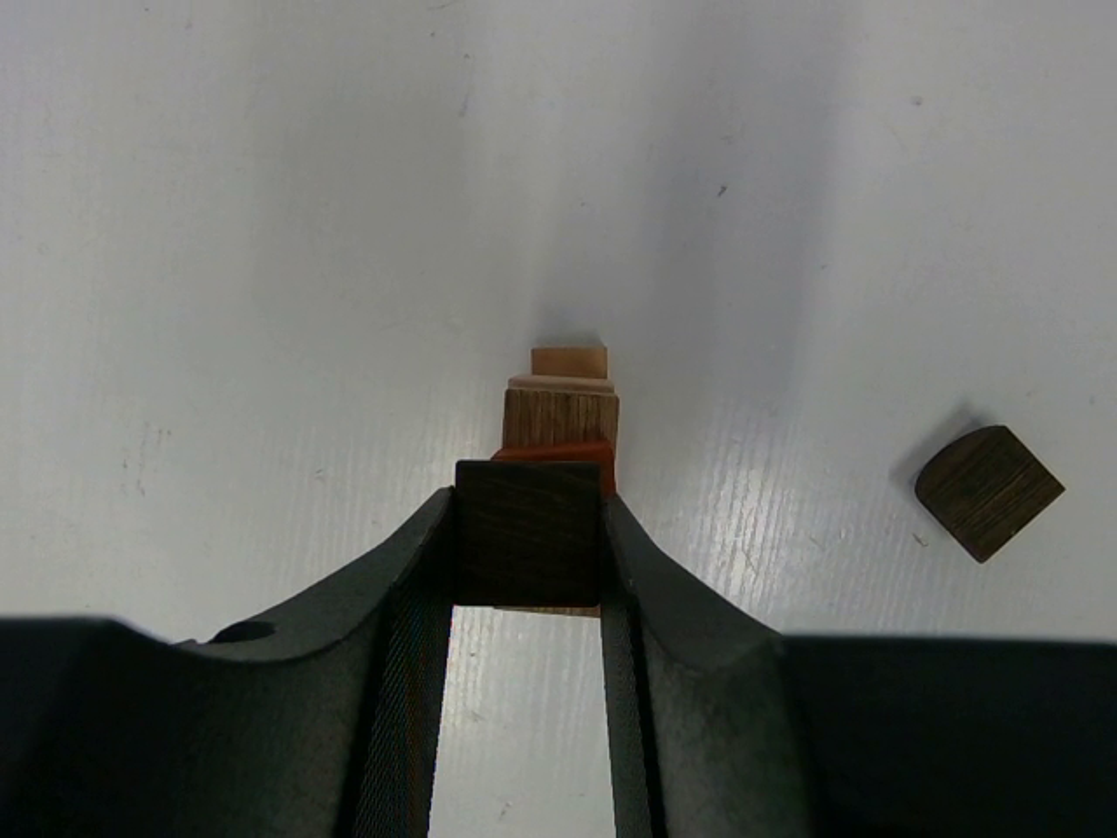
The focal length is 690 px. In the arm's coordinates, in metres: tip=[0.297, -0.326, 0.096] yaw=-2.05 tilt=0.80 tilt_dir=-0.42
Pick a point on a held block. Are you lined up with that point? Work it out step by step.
Held block: pixel (527, 547)
Spot straight below the gripper: (529, 504)
Offset right in the image ≈ 0.001 m
Offset up in the image ≈ -0.006 m
Image right, in the arm's axes = (cos(yaw), sin(yaw)) = (cos(-2.05), sin(-2.05)) = (-0.461, -0.887)
Image up, in the arm's axes = (-sin(yaw), cos(yaw)) = (0.887, -0.461)
Move = offset right × image right + offset up × image up = 0.001 × (-0.461, -0.887) + (-0.006) × (0.887, -0.461) = (-0.006, 0.002) m
New position = tip + move = (0.297, -0.326) + (-0.006, 0.002) = (0.291, -0.324) m
Length of the move = √((-0.006)² + 0.002²) = 0.006 m
Lined up (within 0.02 m)? 0.006 < 0.02, so yes
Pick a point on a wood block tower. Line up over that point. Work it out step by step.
Wood block tower: pixel (559, 414)
Spot straight below the gripper: (529, 504)
Offset right in the image ≈ 0.004 m
Offset up in the image ≈ 0.018 m
Image right, in the arm's axes = (cos(yaw), sin(yaw)) = (cos(-2.05), sin(-2.05)) = (-0.461, -0.887)
Image up, in the arm's axes = (-sin(yaw), cos(yaw)) = (0.887, -0.461)
Move = offset right × image right + offset up × image up = 0.004 × (-0.461, -0.887) + 0.018 × (0.887, -0.461) = (0.014, -0.012) m
New position = tip + move = (0.297, -0.326) + (0.014, -0.012) = (0.311, -0.338) m
Length of the move = √(0.014² + (-0.012)²) = 0.018 m
Lined up to begin with (within 0.02 m)? 0.018 < 0.02, so yes
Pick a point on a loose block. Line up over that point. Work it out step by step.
Loose block: pixel (990, 494)
Spot straight below the gripper: (529, 504)
Offset right in the image ≈ 0.139 m
Offset up in the image ≈ -0.009 m
Image right, in the arm's axes = (cos(yaw), sin(yaw)) = (cos(-2.05), sin(-2.05)) = (-0.461, -0.887)
Image up, in the arm's axes = (-sin(yaw), cos(yaw)) = (0.887, -0.461)
Move = offset right × image right + offset up × image up = 0.139 × (-0.461, -0.887) + (-0.009) × (0.887, -0.461) = (-0.072, -0.119) m
New position = tip + move = (0.297, -0.326) + (-0.072, -0.119) = (0.225, -0.445) m
Length of the move = √((-0.072)² + (-0.119)²) = 0.139 m
Lined up to begin with (within 0.02 m)? 0.139 ≥ 0.02, so no
